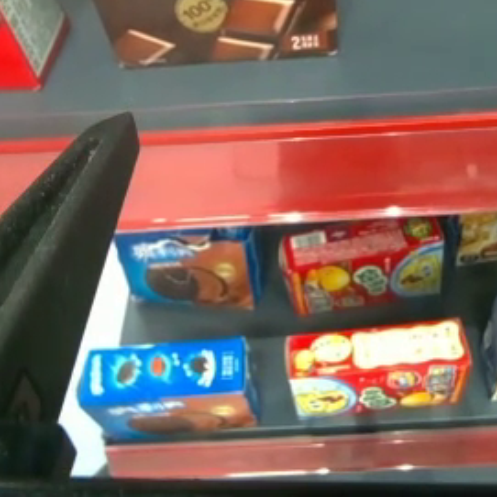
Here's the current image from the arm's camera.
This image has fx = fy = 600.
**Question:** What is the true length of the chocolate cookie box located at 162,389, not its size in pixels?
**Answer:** 0.131 meters.

